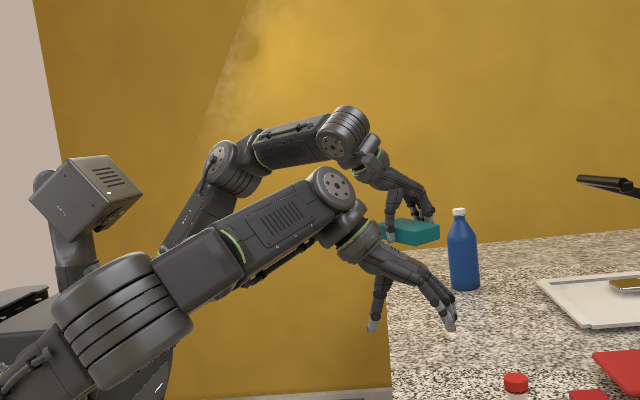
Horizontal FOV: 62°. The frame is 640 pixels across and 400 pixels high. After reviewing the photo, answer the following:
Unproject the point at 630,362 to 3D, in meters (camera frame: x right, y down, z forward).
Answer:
(0.642, 0.336, 1.098)

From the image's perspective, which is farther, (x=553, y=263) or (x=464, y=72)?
(x=464, y=72)

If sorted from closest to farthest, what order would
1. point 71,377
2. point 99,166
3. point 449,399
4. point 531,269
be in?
1. point 71,377
2. point 99,166
3. point 449,399
4. point 531,269

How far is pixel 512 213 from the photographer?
8.784 ft

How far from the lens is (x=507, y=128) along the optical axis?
2.62 metres

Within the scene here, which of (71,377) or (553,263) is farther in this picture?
(553,263)

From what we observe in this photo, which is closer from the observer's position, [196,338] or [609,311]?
[609,311]

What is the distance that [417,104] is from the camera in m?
2.65

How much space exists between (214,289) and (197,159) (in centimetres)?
240.6

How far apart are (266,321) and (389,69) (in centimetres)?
147.7

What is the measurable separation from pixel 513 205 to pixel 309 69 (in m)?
1.24

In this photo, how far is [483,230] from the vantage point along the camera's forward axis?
2.70 m

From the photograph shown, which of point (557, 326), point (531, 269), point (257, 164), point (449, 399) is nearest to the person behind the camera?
point (257, 164)

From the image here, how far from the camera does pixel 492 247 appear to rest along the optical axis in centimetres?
236.5

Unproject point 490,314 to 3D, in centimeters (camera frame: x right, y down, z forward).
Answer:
(50.7, 34.0, 157.8)

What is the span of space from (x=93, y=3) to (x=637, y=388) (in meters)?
2.84

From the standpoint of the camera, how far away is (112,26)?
2754 millimetres

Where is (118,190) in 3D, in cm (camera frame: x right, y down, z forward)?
(-30.8, -1.5, 81.2)

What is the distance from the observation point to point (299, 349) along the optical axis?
9.475ft

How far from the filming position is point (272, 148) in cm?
92.8

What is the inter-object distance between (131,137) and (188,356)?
4.074 ft

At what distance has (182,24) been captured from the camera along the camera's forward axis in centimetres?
271.7

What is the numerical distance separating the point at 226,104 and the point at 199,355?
1386 mm
